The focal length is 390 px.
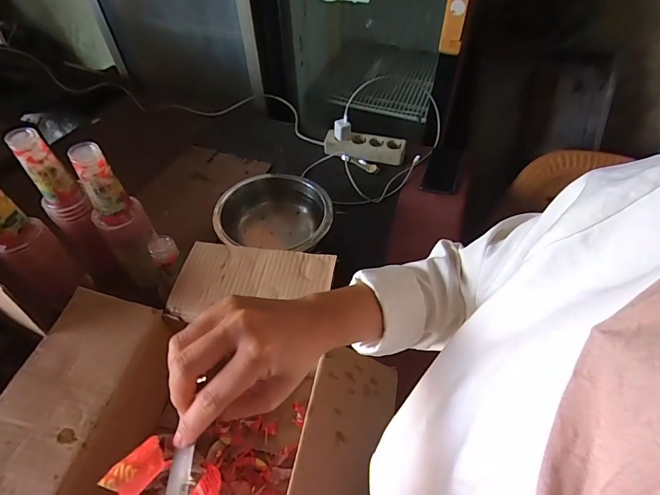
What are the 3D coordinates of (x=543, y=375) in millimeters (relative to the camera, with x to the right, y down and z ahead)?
(129, 77, 235)

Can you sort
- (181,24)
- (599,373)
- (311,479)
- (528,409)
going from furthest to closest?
(181,24) > (311,479) > (528,409) > (599,373)

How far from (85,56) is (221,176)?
1421mm

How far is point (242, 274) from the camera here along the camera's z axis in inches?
22.46

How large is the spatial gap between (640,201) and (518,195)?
0.876m

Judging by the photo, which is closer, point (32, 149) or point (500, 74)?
point (32, 149)

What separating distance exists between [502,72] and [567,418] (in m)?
1.284

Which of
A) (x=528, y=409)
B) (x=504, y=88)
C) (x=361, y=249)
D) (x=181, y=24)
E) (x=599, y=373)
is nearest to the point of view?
(x=599, y=373)

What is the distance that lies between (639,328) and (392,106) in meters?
1.153

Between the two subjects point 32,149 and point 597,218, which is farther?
point 32,149

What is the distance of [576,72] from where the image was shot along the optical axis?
4.402ft

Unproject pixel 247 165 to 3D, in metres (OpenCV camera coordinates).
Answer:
(-0.205, -0.203, 0.962)

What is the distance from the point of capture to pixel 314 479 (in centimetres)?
40.8

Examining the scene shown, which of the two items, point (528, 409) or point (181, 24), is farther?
point (181, 24)

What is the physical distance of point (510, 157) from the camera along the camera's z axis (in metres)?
1.477

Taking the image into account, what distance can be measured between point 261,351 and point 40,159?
542 mm

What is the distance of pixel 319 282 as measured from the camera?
1.821 feet

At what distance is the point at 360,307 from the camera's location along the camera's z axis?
31.2 cm

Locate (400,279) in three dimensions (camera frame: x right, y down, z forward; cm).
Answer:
(6.3, 2.8, 34.7)

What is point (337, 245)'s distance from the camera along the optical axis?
838mm

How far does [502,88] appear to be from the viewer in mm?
1263

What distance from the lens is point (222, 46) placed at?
112.9 centimetres

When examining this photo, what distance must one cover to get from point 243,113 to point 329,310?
95.7 centimetres
